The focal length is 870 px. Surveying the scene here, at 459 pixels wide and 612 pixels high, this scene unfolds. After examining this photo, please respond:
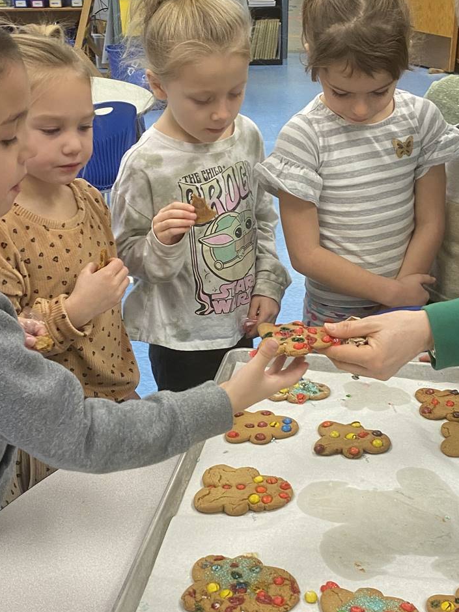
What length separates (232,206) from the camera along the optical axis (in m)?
1.69

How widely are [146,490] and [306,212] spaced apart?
760 millimetres

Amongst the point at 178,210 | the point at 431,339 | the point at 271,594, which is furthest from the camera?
the point at 178,210

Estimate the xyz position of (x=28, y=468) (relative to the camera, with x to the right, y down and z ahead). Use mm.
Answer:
(-331, 269, 1449)

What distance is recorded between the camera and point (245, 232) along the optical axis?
173 cm

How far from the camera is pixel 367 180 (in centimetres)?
169

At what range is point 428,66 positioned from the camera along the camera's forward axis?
7762mm

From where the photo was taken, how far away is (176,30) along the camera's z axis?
1.56 m

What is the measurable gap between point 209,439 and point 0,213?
0.39 meters

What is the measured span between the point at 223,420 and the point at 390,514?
0.25 meters

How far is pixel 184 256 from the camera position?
1.63 meters

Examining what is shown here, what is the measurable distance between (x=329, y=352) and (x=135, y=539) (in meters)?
0.36

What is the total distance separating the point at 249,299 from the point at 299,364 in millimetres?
634

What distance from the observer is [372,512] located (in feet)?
3.49

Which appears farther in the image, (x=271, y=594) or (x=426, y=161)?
(x=426, y=161)

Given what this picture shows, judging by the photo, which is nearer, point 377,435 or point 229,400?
point 229,400

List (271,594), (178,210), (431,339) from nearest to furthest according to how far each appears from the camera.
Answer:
(271,594) → (431,339) → (178,210)

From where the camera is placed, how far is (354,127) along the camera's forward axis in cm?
170

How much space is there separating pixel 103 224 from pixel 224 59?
0.36m

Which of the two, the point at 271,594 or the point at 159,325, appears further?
the point at 159,325

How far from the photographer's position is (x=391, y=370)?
1215 millimetres

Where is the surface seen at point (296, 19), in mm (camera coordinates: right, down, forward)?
(824, -3484, 10679)

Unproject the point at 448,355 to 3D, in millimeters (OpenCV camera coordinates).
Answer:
(298, 67, 1170)
